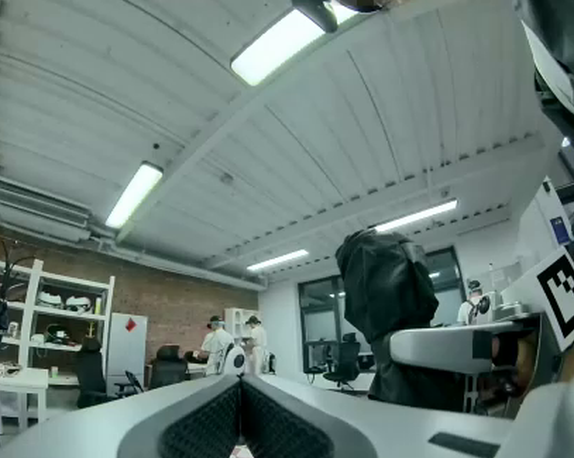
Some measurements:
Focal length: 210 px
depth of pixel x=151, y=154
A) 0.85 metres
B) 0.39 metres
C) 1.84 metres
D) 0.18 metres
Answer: C) 1.84 metres
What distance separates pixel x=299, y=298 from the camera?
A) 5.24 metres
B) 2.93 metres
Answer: A) 5.24 metres
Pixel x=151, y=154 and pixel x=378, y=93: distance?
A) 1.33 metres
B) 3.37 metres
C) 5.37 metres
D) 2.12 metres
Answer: D) 2.12 metres
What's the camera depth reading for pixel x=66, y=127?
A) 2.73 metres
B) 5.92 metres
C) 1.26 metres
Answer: C) 1.26 metres
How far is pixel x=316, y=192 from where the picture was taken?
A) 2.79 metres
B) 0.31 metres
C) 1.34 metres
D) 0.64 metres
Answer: A) 2.79 metres
